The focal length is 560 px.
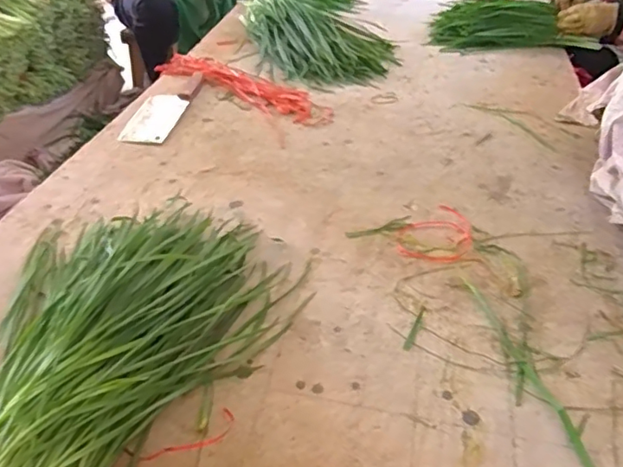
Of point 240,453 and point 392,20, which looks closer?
point 240,453

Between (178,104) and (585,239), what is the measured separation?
77.6 cm

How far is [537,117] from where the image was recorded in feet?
3.62

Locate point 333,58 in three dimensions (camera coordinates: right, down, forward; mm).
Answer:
(50, -395, 1255)

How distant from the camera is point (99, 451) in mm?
495

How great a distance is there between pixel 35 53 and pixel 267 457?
4.684 ft

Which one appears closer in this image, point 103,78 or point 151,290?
point 151,290

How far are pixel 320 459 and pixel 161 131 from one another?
70.6 cm

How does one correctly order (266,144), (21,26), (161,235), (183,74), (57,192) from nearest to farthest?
(161,235) < (57,192) < (266,144) < (183,74) < (21,26)

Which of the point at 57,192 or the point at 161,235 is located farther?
the point at 57,192

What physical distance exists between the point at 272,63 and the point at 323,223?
1.962ft

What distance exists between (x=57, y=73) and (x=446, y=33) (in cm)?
110.1

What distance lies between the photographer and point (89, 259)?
71.1 cm

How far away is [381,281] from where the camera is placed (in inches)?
28.71

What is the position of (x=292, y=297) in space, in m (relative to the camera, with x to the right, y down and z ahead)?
(-0.025, 0.080, 0.697)

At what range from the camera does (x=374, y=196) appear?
2.931 feet

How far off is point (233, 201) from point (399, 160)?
1.009 feet

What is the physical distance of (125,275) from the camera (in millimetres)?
625

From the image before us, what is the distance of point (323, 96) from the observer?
1.19m

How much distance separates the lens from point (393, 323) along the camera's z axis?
2.197 ft

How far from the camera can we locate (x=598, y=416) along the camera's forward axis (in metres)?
0.57

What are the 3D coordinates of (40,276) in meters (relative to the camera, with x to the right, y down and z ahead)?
(-0.344, 0.054, 0.700)

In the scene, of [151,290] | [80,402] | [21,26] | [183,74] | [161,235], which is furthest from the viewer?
[21,26]
